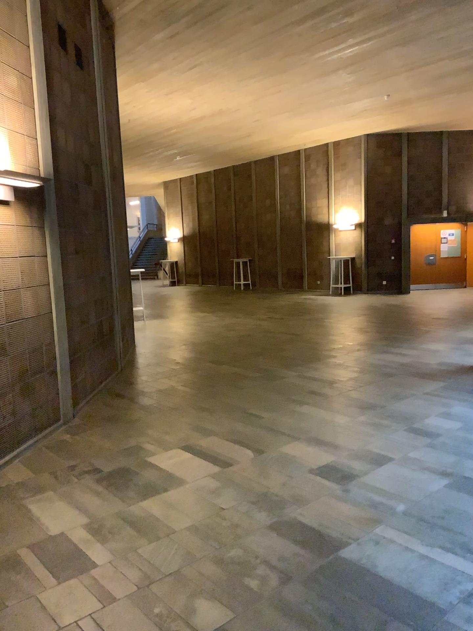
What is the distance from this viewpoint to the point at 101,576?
254 centimetres

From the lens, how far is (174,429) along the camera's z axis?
15.1 feet

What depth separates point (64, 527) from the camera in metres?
3.01

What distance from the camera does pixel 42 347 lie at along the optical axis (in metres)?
4.48

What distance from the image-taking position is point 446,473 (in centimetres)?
351

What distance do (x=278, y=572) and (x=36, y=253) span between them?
10.5 ft

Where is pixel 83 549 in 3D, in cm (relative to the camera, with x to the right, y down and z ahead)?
(-80, 128, 277)

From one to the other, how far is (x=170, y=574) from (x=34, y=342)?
8.20 ft

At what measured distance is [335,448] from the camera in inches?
158

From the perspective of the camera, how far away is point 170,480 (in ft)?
11.7

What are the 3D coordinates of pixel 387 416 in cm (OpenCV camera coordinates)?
(134, 96, 465)

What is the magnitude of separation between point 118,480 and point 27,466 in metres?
0.81

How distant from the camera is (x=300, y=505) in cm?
317

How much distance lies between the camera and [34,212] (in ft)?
14.5

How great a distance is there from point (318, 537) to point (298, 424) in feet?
5.94

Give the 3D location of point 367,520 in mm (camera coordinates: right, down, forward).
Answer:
(745, 1196, 2961)
